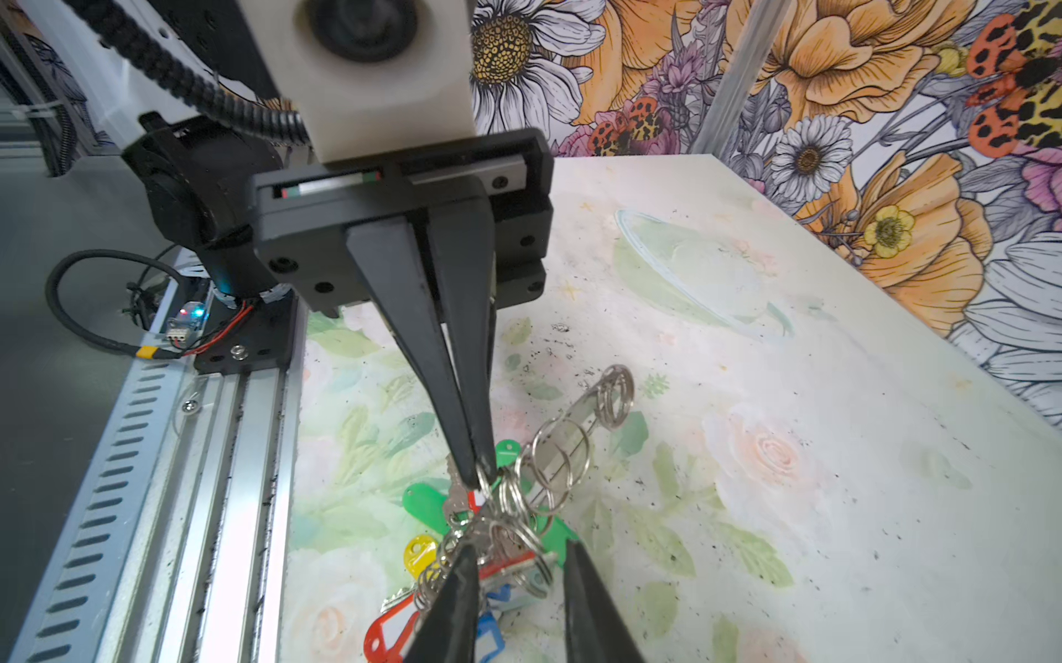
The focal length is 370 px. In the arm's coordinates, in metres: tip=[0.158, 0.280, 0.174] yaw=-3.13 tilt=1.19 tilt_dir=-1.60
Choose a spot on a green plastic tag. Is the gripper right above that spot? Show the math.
Green plastic tag: pixel (422, 499)
Going straight down, the gripper lands at: (488, 643)
Gap right in the picture ~ -0.051 m
Gap up in the picture ~ 0.077 m
Picture right, in the arm's axes = (cos(yaw), sin(yaw)) = (cos(-3.13), sin(-3.13)) = (-1.000, -0.012)
Picture up, in the arm's axes = (-sin(yaw), cos(yaw)) = (0.012, -1.000)
Move = gap right * picture right + gap up * picture up = -0.051 * (-1.000, -0.012) + 0.077 * (0.012, -1.000) = (0.052, -0.076) m
New position = tip + move = (0.158, 0.280) + (0.052, -0.076) = (0.210, 0.204) m
Distance to move = sqrt(0.052**2 + (-0.076)**2) = 0.092 m
Lined up (within 0.02 m)? 0.092 >= 0.02, so no
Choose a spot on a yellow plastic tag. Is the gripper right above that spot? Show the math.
Yellow plastic tag: pixel (419, 551)
Going straight down, the gripper lands at: (488, 643)
Gap right in the picture ~ -0.047 m
Gap up in the picture ~ 0.044 m
Picture right, in the arm's axes = (cos(yaw), sin(yaw)) = (cos(-3.13), sin(-3.13)) = (-1.000, -0.012)
Picture up, in the arm's axes = (-sin(yaw), cos(yaw)) = (0.012, -1.000)
Move = gap right * picture right + gap up * picture up = -0.047 * (-1.000, -0.012) + 0.044 * (0.012, -1.000) = (0.048, -0.043) m
New position = tip + move = (0.158, 0.280) + (0.048, -0.043) = (0.206, 0.237) m
Distance to move = sqrt(0.048**2 + (-0.043)**2) = 0.064 m
Lined up (within 0.02 m)? 0.064 >= 0.02, so no
